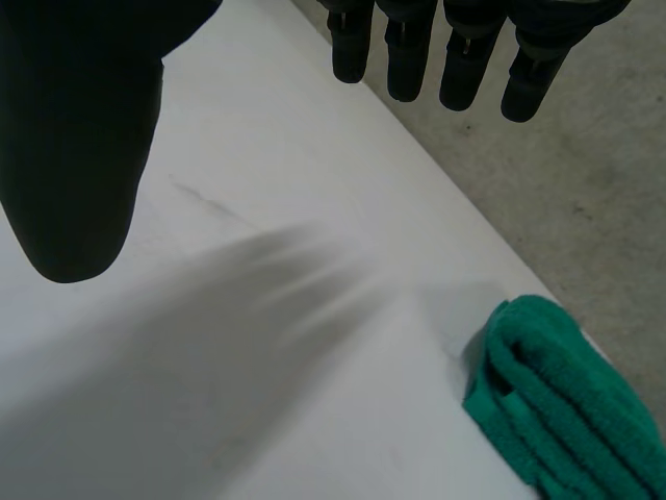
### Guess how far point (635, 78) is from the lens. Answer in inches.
20.6 inches.

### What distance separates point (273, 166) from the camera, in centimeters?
32.8 centimeters.

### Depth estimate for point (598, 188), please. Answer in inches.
22.4 inches.

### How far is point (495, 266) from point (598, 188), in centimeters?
19.8 centimeters.

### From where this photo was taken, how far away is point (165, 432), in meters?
0.156 meters.

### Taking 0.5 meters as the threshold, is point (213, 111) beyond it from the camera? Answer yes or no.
No.

